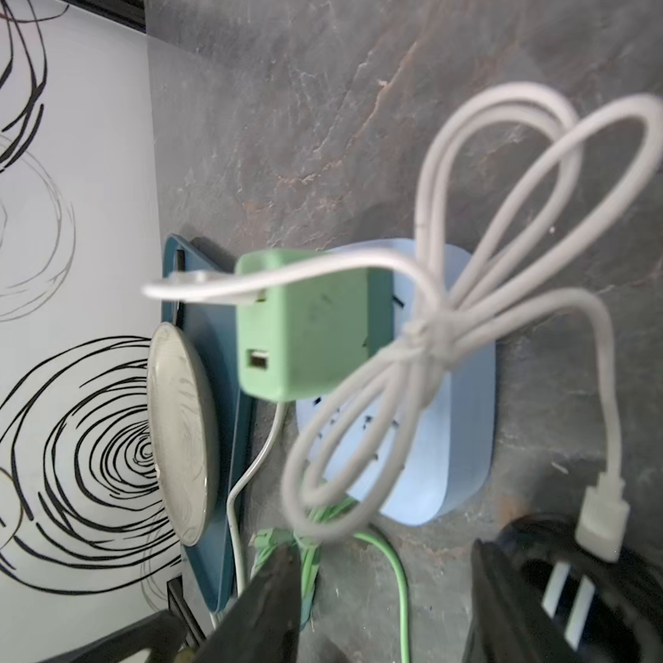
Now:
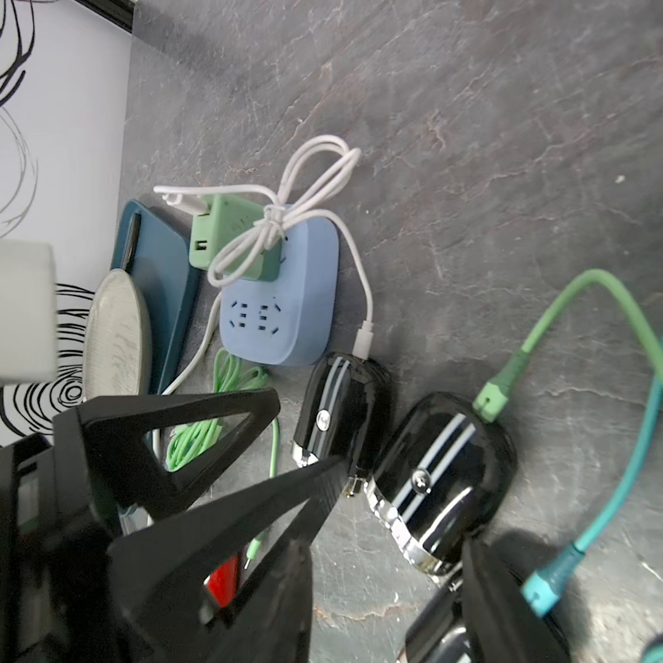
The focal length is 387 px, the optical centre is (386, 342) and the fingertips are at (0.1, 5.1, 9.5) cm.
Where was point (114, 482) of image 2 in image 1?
out of view
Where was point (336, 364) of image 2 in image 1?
[557, 578]
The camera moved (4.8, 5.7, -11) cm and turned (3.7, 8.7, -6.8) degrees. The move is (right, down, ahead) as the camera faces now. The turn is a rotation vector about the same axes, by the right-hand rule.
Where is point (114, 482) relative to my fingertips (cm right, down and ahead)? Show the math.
Same point in image 1: out of view, so can't triangulate
Estimated depth: about 16.2 cm
Right of the camera: about -11.4 cm
Down from the camera: about 5.5 cm
From the fingertips = (right, down, depth) - fingertips = (-11.4, 5.5, 16.2) - (0.1, 5.1, 9.5) = (-11.5, 0.4, 6.7) cm
Would closing now pinch that exact spot? no
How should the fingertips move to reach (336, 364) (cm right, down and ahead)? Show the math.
Same point in image 1: (557, 578)
Lens distortion: small
Corrected for the turn = (557, 578) rotated by (-3.7, -8.7, 6.8) degrees = (467, 616)
Disparity in y = 616 - 364 = 252 px
Pixels from centre = 616 - 342 = 274 px
Depth = (focal length * move down - pixels from centre * move ahead) / disparity = (387 * 5.7 - 274 * (-11)) / 252 = (2205.9 - (-3014)) / 252 = 5219.9 / 252 = 20.7 cm
Right of the camera = (x - centre x) * depth / focal length = (336 - 386) * 20.7 / 387 = -2.7 cm
Down from the camera = (y - centre y) * depth / focal length = (364 - 342) * 20.7 / 387 = 1.2 cm
From the fingertips = (right, down, depth) - fingertips = (-2.7, 1.2, 20.7) - (0.1, 5.1, 9.5) = (-2.8, -3.9, 11.2) cm
Would closing now pinch that exact spot? no
